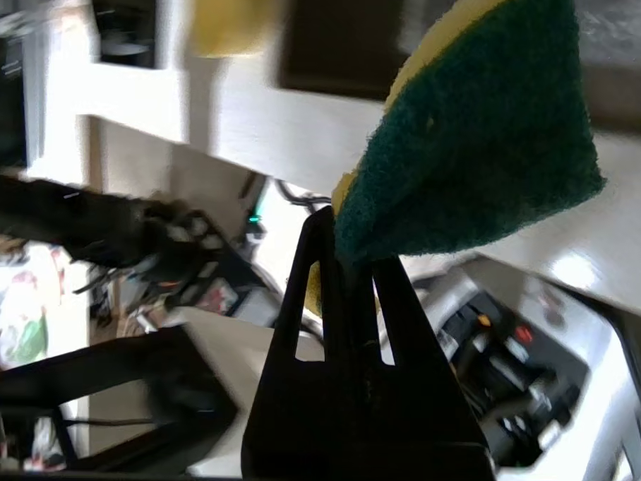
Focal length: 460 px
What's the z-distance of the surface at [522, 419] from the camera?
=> about 1.005 m
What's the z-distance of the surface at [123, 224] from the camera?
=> about 0.568 m
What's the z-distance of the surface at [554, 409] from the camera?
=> about 0.985 m
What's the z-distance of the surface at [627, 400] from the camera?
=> about 0.830 m
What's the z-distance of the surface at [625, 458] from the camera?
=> about 0.869 m
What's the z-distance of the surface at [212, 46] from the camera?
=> about 0.570 m
